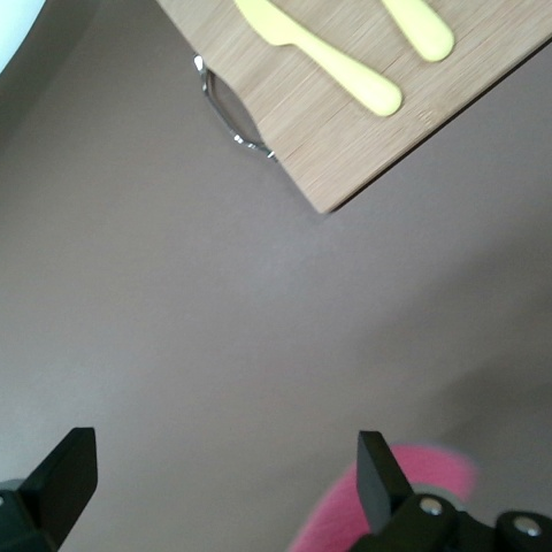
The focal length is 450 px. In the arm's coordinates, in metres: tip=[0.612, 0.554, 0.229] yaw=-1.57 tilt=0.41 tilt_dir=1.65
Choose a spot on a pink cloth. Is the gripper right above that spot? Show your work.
Pink cloth: at (335, 526)
Where the gripper would land: (353, 312)
Offset right in the image ≈ 0.012 m (as if seen from straight overhead; perspective puts the point's pixel left of the landing spot)
Offset up in the image ≈ -0.114 m
Image right, in the arm's axes = (cos(yaw), sin(yaw)) = (cos(-1.57), sin(-1.57)) = (0.001, -1.000)
Image up, in the arm's axes = (-sin(yaw), cos(yaw)) = (1.000, 0.001)
Move = offset right × image right + offset up × image up = 0.012 × (0.001, -1.000) + (-0.114) × (1.000, 0.001) = (-0.114, -0.012) m
Target = tip + move = (0.612, 0.554) + (-0.114, -0.012) = (0.498, 0.542) m
Length of the move = √((-0.114)² + (-0.012)²) = 0.115 m
Lined up (within 0.02 m)? 0.115 ≥ 0.02, so no
